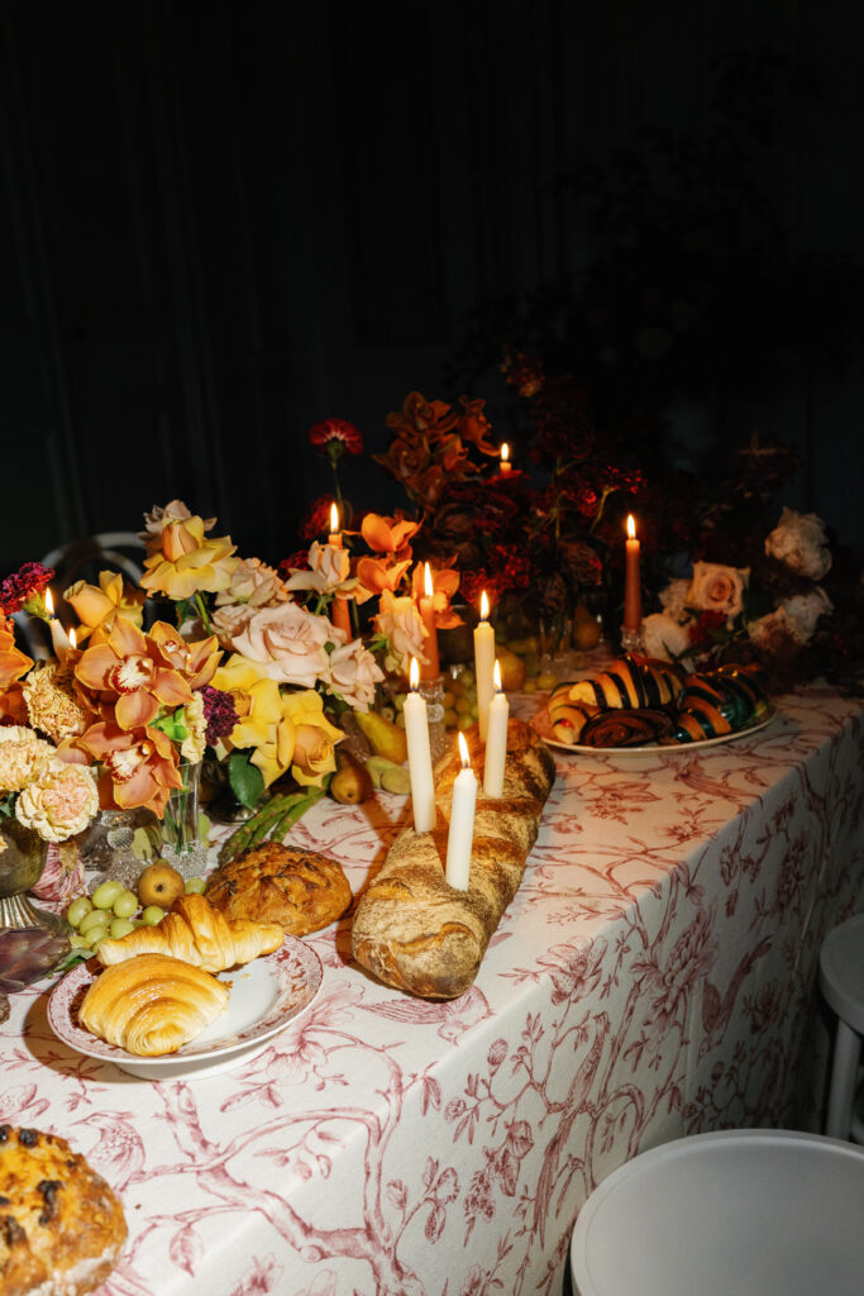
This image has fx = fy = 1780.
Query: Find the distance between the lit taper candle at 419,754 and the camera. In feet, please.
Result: 5.6
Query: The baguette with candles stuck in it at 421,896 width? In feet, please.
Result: 0.4
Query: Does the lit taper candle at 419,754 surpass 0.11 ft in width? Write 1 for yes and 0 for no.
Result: 0
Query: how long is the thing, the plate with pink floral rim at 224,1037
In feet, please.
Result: 0.7
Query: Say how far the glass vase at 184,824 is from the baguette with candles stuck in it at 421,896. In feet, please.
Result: 1.0
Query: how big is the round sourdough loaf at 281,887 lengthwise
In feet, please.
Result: 0.4
